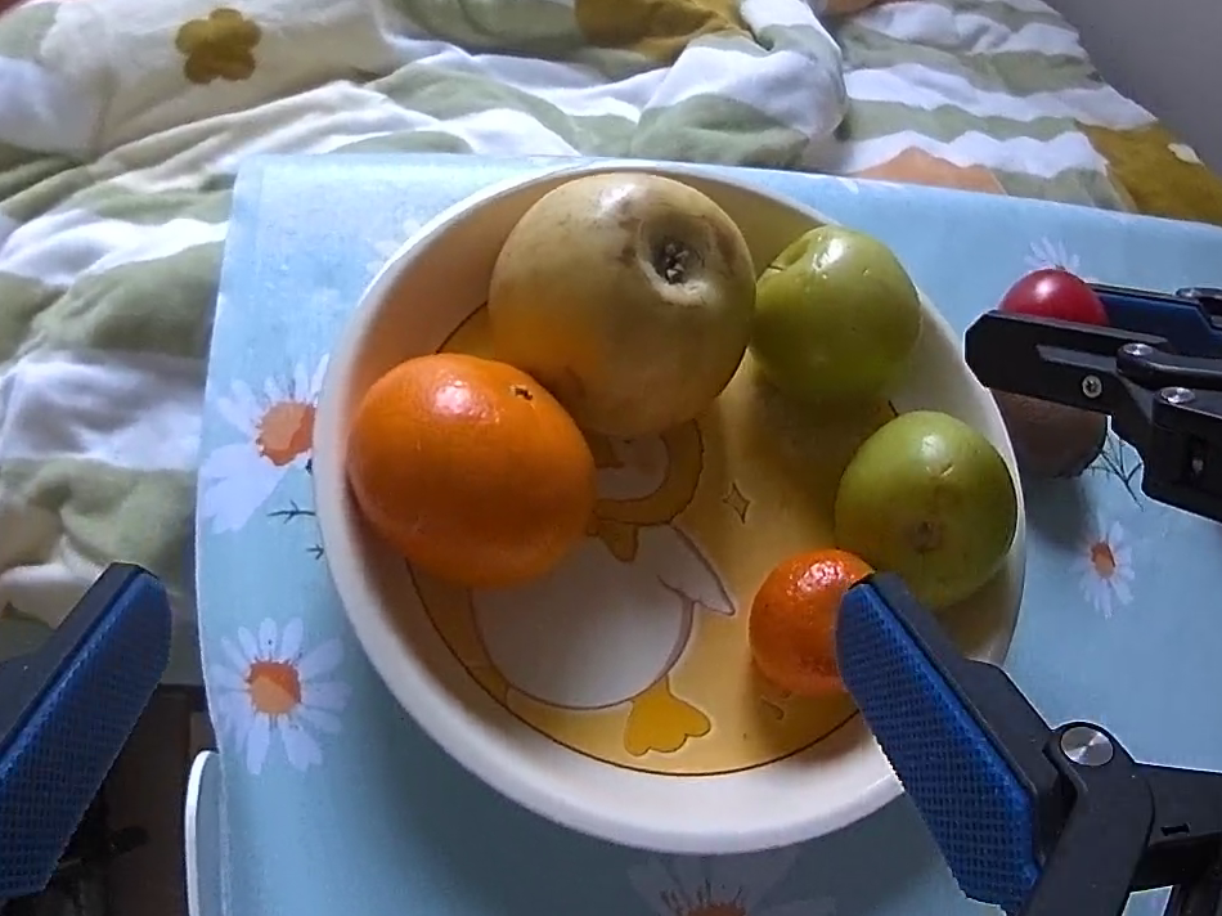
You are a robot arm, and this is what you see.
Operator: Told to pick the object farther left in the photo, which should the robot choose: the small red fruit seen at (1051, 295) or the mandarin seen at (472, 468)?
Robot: The mandarin.
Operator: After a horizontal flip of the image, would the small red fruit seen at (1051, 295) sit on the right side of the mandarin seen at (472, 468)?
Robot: No.
